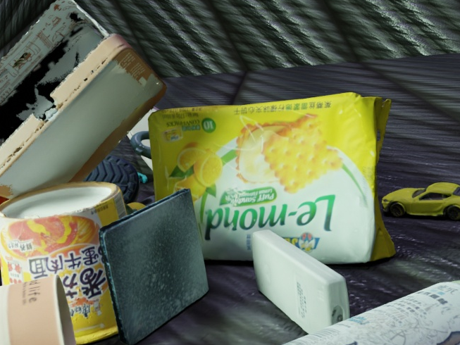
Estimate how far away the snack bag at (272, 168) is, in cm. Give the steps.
Opposite edges: (153, 178), (375, 178)
Physical span ≈ 22.0 cm
Apparent span = 375 - 153 = 222 px
Focal length ≈ 650 px
Distance = focal length · physical span / apparent span = 650 · 22.0 / 222 = 64.4 cm
